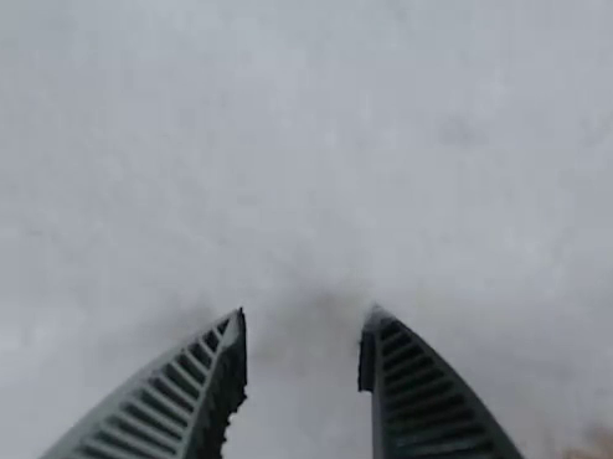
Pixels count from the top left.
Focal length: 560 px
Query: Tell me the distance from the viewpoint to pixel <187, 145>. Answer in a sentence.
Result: The camera is 0.103 m from pixel <187, 145>.
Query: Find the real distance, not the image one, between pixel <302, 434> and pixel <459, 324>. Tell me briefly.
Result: ~0.039 m
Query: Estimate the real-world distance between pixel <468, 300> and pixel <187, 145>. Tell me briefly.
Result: Looks like 0.062 m.
